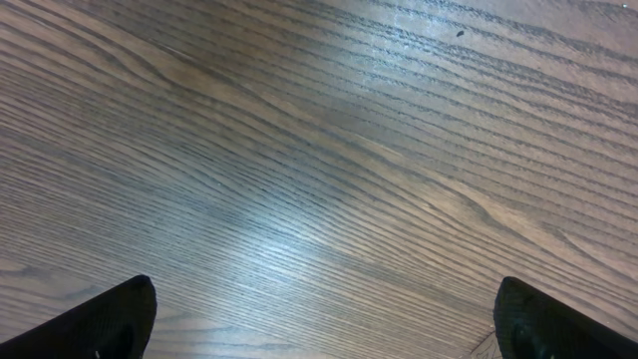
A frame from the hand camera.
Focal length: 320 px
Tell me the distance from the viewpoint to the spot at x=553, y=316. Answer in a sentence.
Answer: In camera coordinates, the spot at x=553, y=316 has a depth of 6.9 cm.
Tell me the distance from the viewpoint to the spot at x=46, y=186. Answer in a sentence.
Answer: In camera coordinates, the spot at x=46, y=186 has a depth of 18.0 cm.
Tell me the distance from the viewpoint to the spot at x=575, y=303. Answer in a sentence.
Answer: In camera coordinates, the spot at x=575, y=303 has a depth of 23.3 cm.
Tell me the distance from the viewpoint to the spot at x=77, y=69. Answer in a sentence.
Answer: In camera coordinates, the spot at x=77, y=69 has a depth of 15.5 cm.
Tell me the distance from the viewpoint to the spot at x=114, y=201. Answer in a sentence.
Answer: In camera coordinates, the spot at x=114, y=201 has a depth of 18.6 cm.
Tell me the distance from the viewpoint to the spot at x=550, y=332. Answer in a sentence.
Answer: In camera coordinates, the spot at x=550, y=332 has a depth of 6.7 cm.
